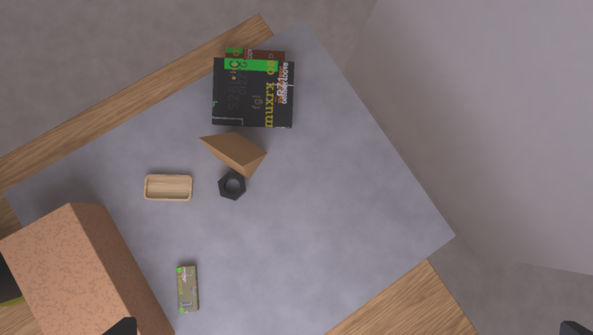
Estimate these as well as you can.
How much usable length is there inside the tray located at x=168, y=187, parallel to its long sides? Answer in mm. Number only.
64
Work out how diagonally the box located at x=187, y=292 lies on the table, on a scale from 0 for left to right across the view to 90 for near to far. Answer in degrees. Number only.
84
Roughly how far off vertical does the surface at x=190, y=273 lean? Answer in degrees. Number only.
90
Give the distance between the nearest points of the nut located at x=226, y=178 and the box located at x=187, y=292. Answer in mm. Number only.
107
